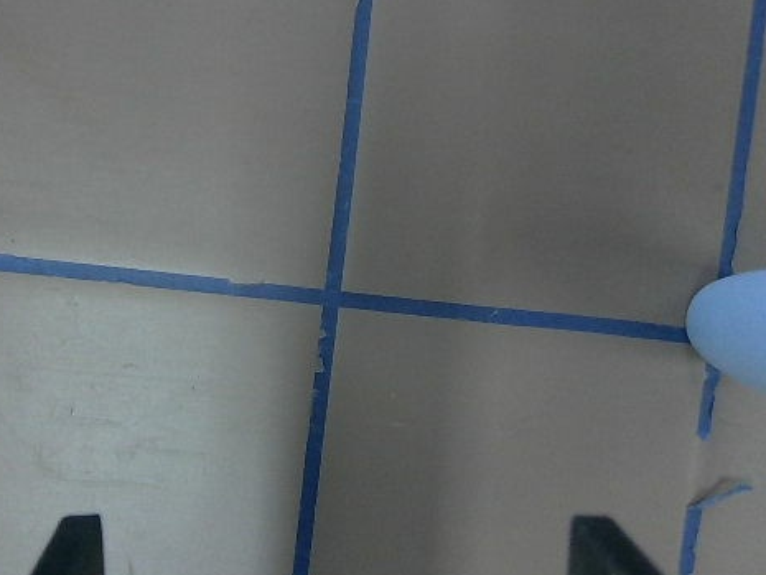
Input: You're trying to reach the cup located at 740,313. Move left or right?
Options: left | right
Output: right
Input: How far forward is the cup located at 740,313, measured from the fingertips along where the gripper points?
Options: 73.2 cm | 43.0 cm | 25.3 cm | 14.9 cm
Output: 25.3 cm
